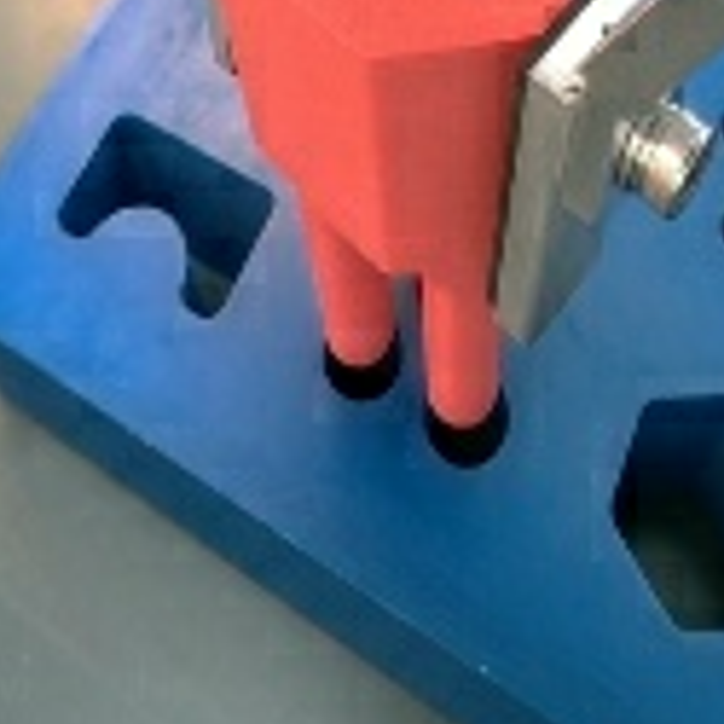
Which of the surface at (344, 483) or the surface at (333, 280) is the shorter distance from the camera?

The surface at (333, 280)

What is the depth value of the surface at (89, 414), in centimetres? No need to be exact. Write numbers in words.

Twenty-two centimetres

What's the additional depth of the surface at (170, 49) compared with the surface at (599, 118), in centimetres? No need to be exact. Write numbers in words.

Fourteen centimetres

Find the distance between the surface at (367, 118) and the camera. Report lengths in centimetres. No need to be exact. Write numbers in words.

Twelve centimetres

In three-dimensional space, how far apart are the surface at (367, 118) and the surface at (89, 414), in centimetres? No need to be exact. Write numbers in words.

Thirteen centimetres

